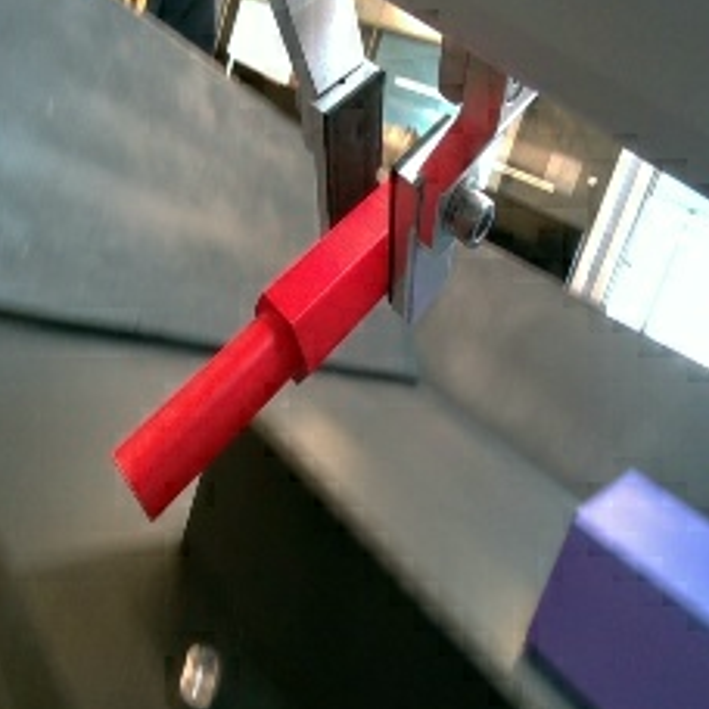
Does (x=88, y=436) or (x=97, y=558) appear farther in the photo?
(x=88, y=436)

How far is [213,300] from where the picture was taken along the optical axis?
0.345 meters

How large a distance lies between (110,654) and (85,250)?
0.212m

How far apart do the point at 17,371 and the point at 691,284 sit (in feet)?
9.798

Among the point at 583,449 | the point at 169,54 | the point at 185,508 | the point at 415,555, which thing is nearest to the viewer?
the point at 185,508

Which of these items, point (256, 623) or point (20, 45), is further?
point (20, 45)

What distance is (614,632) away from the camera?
0.640 feet

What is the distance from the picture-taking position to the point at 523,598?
0.260 meters

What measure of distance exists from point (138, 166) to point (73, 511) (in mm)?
219

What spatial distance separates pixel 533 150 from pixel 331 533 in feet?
9.290

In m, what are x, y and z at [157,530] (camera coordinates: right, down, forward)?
(-0.069, 0.046, 0.169)

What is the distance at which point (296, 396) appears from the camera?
350 millimetres

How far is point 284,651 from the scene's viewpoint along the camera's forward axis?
13.4cm

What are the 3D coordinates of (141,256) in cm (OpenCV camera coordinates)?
(-13.5, -4.7, 30.6)

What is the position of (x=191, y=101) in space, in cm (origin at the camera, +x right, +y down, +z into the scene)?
(-13.1, -15.3, 38.9)

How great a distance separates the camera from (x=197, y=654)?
4.59 inches

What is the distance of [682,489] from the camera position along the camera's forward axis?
437mm

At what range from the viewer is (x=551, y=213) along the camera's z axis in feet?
8.300

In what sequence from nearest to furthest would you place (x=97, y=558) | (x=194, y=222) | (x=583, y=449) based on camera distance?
1. (x=97, y=558)
2. (x=194, y=222)
3. (x=583, y=449)

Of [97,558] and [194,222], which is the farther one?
[194,222]

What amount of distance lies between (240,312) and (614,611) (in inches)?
10.81

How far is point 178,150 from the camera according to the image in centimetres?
36.0

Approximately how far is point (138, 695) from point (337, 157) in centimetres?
11.3
